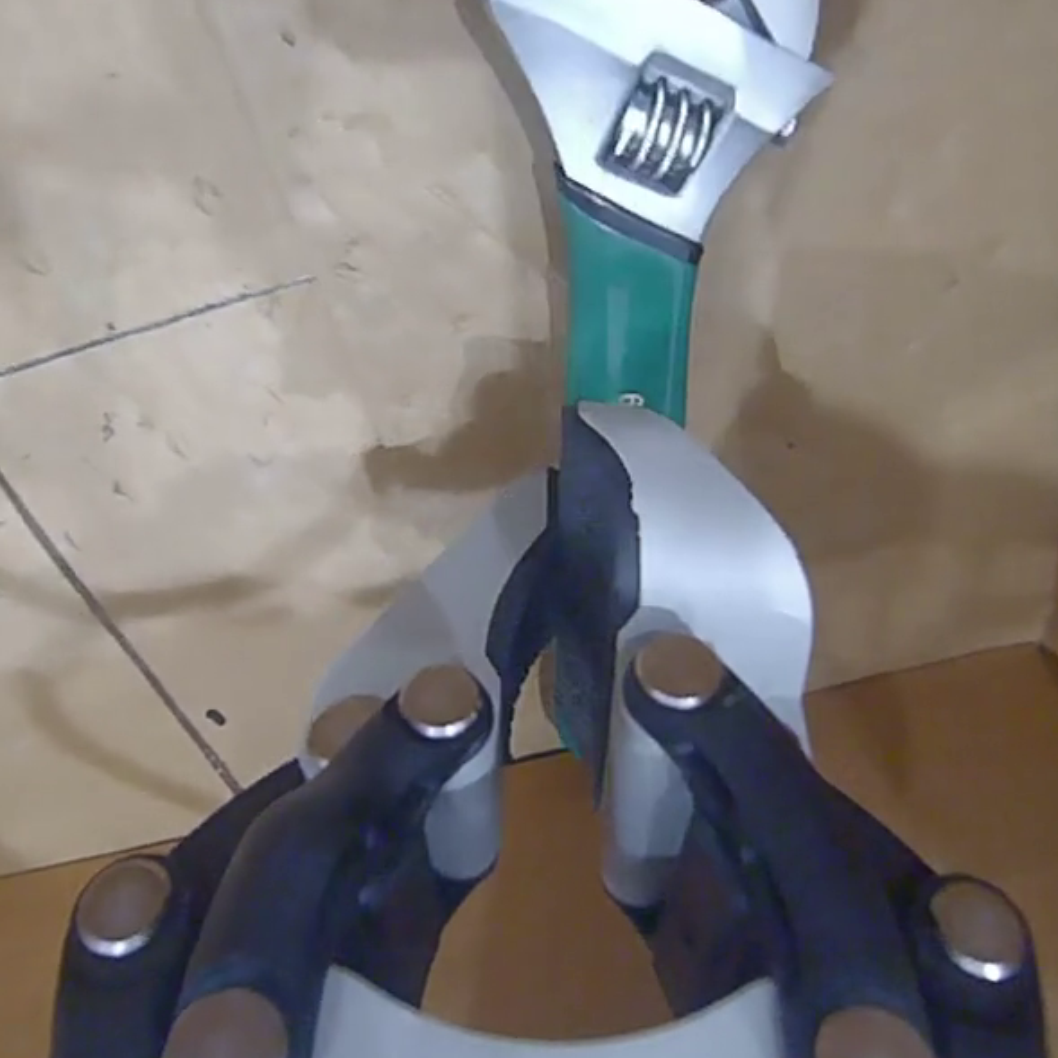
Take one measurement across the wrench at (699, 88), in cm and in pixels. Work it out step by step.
Physical size ≈ 3.6 cm
Edge pixels: (534, 97), (827, 82)
Size in pixels = sqrt((827 - 534)^2 + (97 - 82)^2) = 293 px
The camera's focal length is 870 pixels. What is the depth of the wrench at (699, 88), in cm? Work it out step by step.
Distance = focal length * physical size / size in pixels = 870 * 3.6 / 293 = 10.7 cm
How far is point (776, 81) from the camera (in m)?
0.102
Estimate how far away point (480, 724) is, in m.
0.085
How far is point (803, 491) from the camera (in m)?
0.149
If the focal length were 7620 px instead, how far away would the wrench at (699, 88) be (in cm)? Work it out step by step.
Distance = focal length * physical size / size in pixels = 7620 * 3.6 / 293 = 93.6 cm
